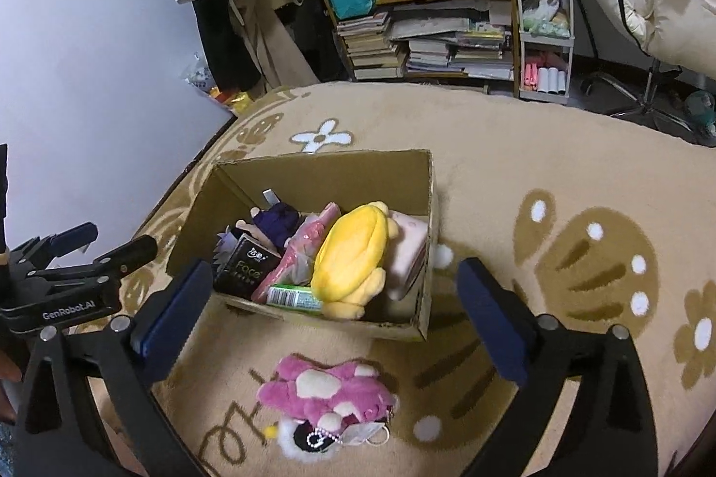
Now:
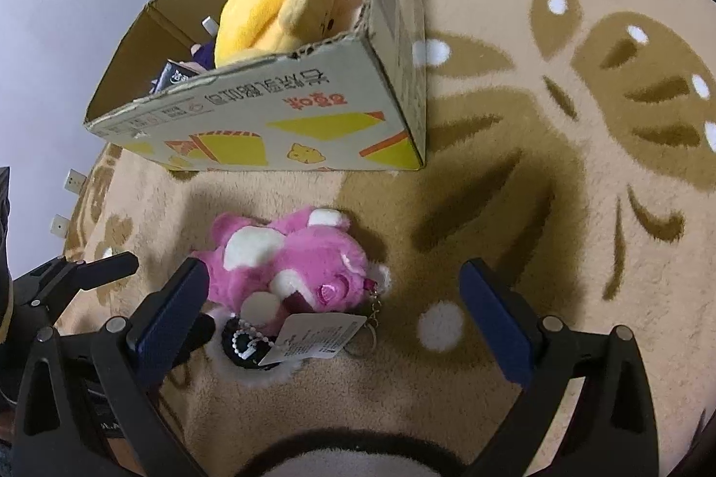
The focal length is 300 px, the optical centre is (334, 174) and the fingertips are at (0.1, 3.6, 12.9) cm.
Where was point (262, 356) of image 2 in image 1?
[326, 446]
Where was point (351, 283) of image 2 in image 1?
[381, 408]
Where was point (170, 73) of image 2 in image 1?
[246, 248]
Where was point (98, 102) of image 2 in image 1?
[174, 255]
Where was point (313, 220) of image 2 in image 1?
[358, 372]
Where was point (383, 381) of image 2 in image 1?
[391, 458]
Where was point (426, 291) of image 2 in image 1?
[420, 410]
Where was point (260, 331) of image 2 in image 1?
[331, 434]
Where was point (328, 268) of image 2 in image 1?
[371, 402]
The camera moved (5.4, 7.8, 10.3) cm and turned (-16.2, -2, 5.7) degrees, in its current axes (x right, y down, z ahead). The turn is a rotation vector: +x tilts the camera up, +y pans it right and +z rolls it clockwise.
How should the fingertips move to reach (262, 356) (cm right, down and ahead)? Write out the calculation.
Match in image 1: (326, 446)
Lens distortion: too large to triangulate
Depth by eye ~ 12.0 cm
Right of the camera ~ -3.4 cm
Down from the camera ~ 8.6 cm
From the fingertips = (right, down, depth) - fingertips = (-3.4, 8.6, 12.0) - (0.1, 3.6, 12.9) = (-3.5, 5.0, -0.9) cm
Between the fingers? no
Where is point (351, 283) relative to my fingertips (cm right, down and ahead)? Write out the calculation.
Match in image 1: (381, 408)
Lens distortion: too large to triangulate
Depth by eye ~ 13.2 cm
Right of the camera ~ 0.8 cm
Down from the camera ~ 5.0 cm
From the fingertips = (right, down, depth) - fingertips = (0.8, 5.0, 13.2) - (0.1, 3.6, 12.9) = (0.7, 1.4, 0.3) cm
Between the fingers? maybe
